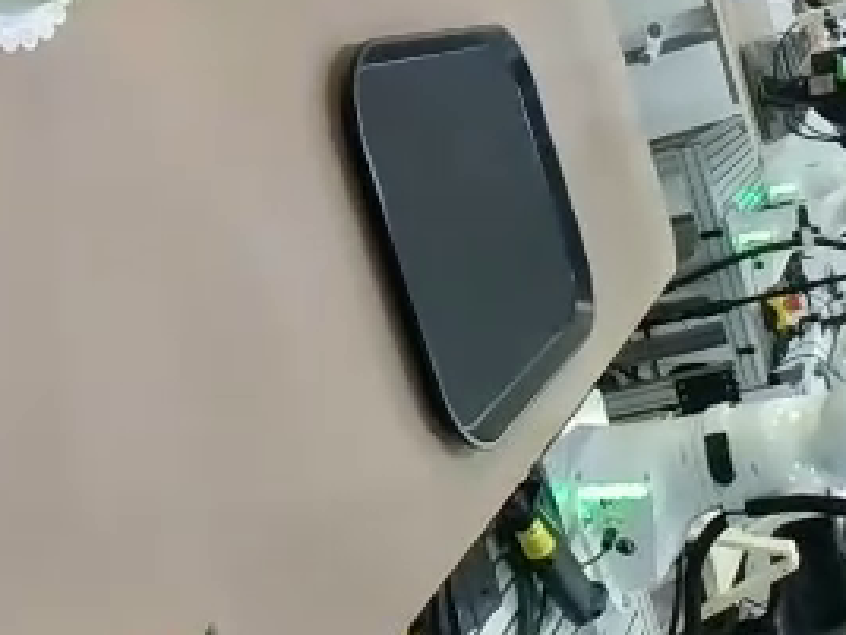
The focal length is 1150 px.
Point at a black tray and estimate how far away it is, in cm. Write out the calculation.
Position in the image: (471, 206)
Endpoints: (418, 37), (530, 396)
Size in pixels = √((530 - 418)² + (396 - 37)²) = 376 px
Physical size ≈ 28.4 cm
Distance = focal length · physical size / size in pixels = 1150 · 28.4 / 376 = 86.9 cm
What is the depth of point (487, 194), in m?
0.910
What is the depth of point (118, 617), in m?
0.391
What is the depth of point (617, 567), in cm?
120.6
